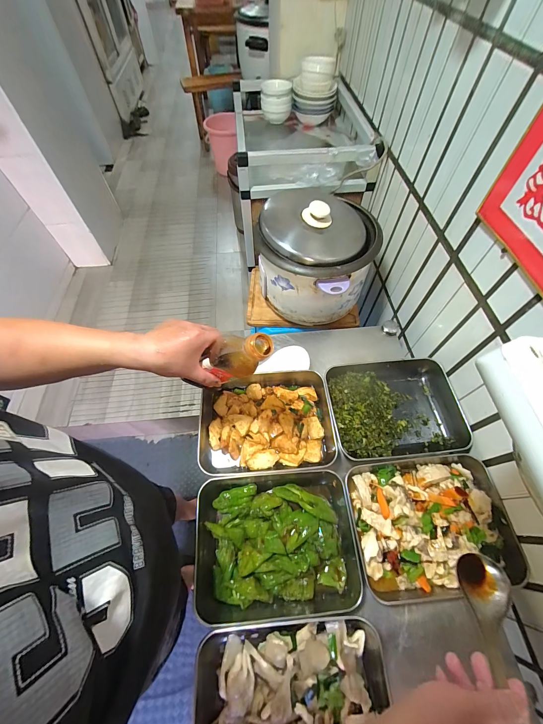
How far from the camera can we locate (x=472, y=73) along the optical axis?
473 millimetres

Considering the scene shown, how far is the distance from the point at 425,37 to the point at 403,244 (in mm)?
412

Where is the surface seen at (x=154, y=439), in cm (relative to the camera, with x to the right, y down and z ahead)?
(-54.8, 36.0, 129.7)

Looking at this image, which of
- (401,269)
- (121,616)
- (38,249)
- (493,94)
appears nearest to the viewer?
(121,616)

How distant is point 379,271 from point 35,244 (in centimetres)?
165.8

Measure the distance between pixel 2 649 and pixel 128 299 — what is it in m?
1.567

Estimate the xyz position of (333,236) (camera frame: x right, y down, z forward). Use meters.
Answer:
(0.140, -0.284, 0.629)

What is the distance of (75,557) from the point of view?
23.8 cm

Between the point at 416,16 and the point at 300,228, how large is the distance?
0.531 meters

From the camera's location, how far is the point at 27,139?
111.9cm

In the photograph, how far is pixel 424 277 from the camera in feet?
2.136

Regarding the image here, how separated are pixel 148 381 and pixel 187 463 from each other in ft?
1.352

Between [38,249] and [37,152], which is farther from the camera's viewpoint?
[38,249]

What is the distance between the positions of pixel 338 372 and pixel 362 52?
1118 mm

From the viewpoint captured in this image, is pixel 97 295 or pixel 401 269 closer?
pixel 401 269

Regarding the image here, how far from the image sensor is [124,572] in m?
0.257

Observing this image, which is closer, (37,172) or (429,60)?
(429,60)

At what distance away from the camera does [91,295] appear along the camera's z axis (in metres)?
1.560

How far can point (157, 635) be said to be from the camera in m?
0.291

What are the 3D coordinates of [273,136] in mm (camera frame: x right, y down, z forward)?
(9, -913, 1127)

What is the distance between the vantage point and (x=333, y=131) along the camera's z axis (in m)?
1.069

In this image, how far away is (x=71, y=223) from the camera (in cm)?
139.6

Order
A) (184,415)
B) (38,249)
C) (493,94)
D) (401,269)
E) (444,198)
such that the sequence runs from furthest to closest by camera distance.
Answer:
(38,249)
(184,415)
(401,269)
(444,198)
(493,94)
